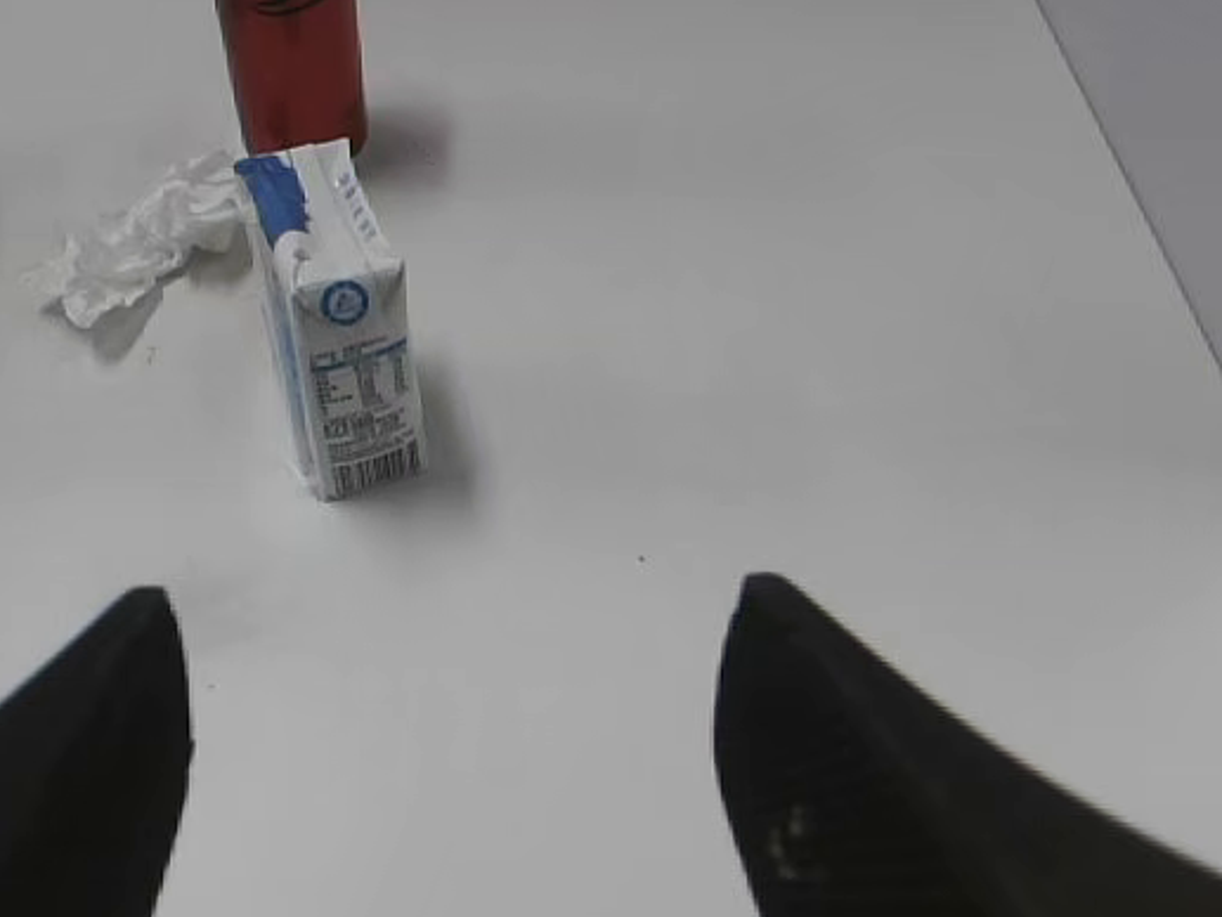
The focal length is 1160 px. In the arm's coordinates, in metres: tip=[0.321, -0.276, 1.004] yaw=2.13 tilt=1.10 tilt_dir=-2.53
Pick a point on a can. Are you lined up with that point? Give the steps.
Can: pixel (284, 22)
Going straight down, the gripper lands: below the picture
Gap right in the picture ≈ -0.074 m
Gap up in the picture ≈ 0.346 m
Picture right, in the arm's axes = (cos(yaw), sin(yaw)) = (cos(2.13), sin(2.13)) = (-0.531, 0.848)
Picture up, in the arm's axes = (-sin(yaw), cos(yaw)) = (-0.848, -0.531)
Move = gap right × picture right + gap up × picture up = -0.074 × (-0.531, 0.848) + 0.346 × (-0.848, -0.531) = (-0.254, -0.246) m
Target = tip + move = (0.321, -0.276) + (-0.254, -0.246) = (0.067, -0.522) m
Distance to move = √((-0.254)² + (-0.246)²) = 0.354 m
Lined up (within 0.02 m)? 0.354 ≥ 0.02, so no
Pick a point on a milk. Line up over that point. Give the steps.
Milk: pixel (336, 329)
Going straight down, the gripper lands: below the picture
Gap right in the picture ≈ -0.045 m
Gap up in the picture ≈ 0.177 m
Picture right, in the arm's axes = (cos(yaw), sin(yaw)) = (cos(2.13), sin(2.13)) = (-0.531, 0.848)
Picture up, in the arm's axes = (-sin(yaw), cos(yaw)) = (-0.848, -0.531)
Move = gap right × picture right + gap up × picture up = -0.045 × (-0.531, 0.848) + 0.177 × (-0.848, -0.531) = (-0.126, -0.132) m
Target = tip + move = (0.321, -0.276) + (-0.126, -0.132) = (0.195, -0.408) m
Distance to move = √((-0.126)² + (-0.132)²) = 0.182 m
Lined up before the move (within 0.02 m)? 0.182 ≥ 0.02, so no
